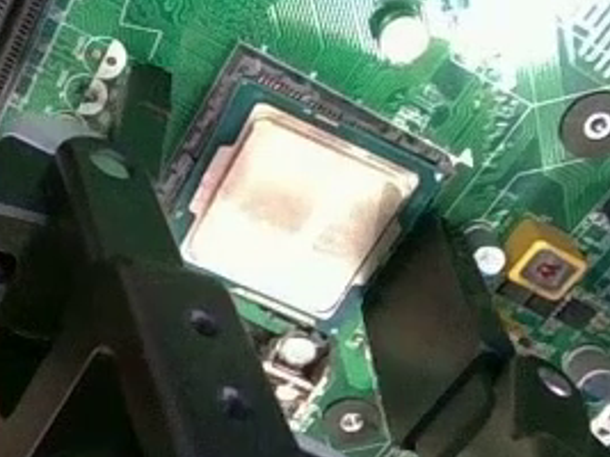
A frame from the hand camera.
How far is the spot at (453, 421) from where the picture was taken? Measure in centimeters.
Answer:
about 12.6cm
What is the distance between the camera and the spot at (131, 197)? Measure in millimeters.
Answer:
about 106mm
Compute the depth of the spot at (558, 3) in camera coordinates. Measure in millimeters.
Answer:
about 145mm
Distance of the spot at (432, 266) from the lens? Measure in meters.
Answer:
about 0.148m
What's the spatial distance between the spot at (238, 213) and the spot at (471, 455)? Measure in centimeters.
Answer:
about 5.9cm
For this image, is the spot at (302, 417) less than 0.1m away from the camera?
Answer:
nope
